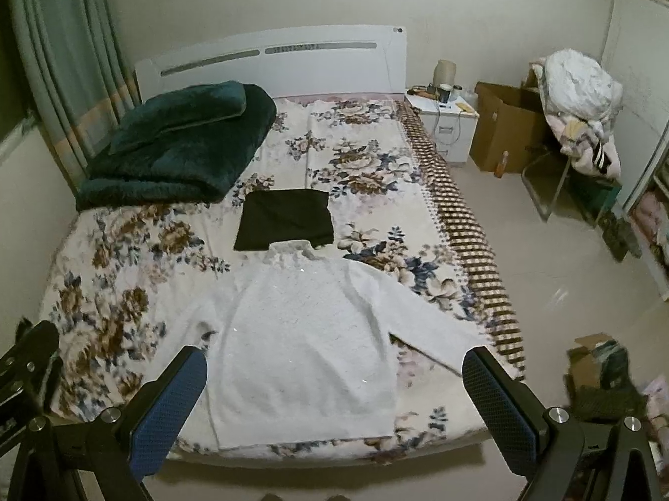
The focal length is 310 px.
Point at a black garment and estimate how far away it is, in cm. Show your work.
Location: (275, 215)
Endpoints: (240, 220), (330, 218)
Span in the image = sqrt((330 - 240)^2 + (220 - 218)^2) = 90 px
Actual span ≈ 30.3 cm
Depth = focal length * actual span / span in the image = 310 * 30.3 / 90 = 104.4 cm
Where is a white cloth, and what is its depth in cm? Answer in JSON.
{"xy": [302, 359], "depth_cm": 72.7}
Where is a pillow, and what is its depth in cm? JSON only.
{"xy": [194, 105], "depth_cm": 111.8}
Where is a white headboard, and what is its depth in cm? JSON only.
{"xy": [305, 60], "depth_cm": 156.2}
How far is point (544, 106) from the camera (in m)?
1.360
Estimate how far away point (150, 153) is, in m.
1.049
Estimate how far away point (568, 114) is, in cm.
123.4
